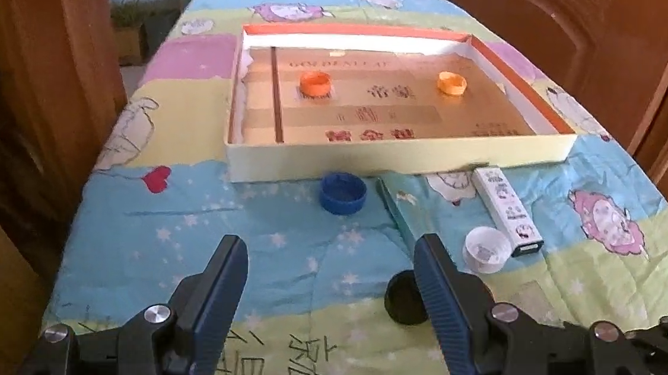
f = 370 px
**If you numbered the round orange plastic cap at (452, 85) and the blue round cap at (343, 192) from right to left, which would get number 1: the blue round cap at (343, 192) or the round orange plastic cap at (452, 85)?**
The round orange plastic cap

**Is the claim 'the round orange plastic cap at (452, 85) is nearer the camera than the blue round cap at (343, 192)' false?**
Yes

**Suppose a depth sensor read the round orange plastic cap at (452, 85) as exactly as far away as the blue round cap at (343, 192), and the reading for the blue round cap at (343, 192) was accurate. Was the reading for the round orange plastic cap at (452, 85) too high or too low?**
Too low

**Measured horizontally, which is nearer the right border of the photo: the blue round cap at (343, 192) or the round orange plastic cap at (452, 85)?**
The round orange plastic cap

